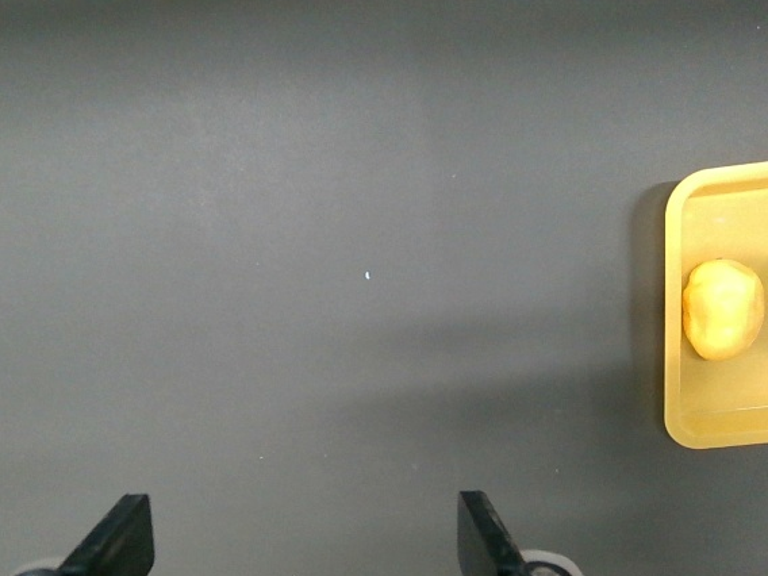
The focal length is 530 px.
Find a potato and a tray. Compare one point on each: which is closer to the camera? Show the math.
Potato: pixel (722, 308), depth: about 45.4 cm
Tray: pixel (714, 419), depth: about 51.9 cm
Depths: 45.4 < 51.9
Closer: potato
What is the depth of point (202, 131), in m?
0.490
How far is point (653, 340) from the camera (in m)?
0.516
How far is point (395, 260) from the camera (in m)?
0.508
